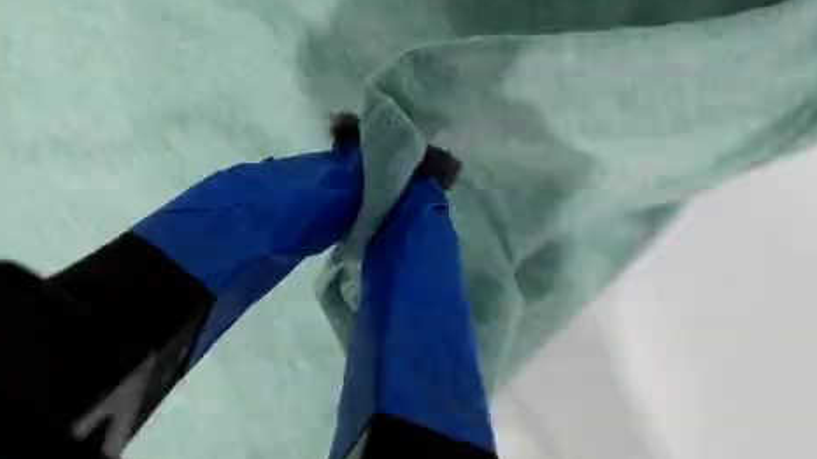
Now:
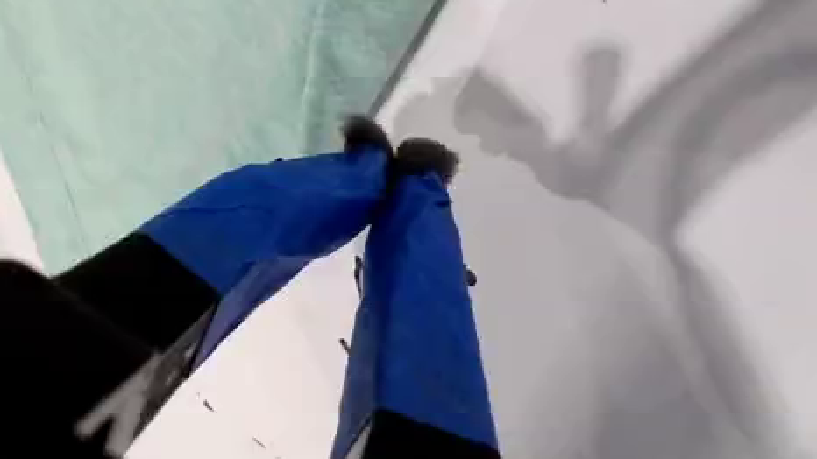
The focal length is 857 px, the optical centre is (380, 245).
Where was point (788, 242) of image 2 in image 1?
out of view
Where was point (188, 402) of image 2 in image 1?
out of view
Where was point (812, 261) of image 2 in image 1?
out of view
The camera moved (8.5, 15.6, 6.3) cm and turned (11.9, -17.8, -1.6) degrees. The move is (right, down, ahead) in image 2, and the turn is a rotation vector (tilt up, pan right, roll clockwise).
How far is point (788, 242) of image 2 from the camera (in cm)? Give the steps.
Same point in image 1: out of view, so can't triangulate
Estimated depth ≈ 15.8 cm
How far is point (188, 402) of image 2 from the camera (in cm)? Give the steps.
Same point in image 1: out of view, so can't triangulate
Estimated depth ≈ 29.4 cm
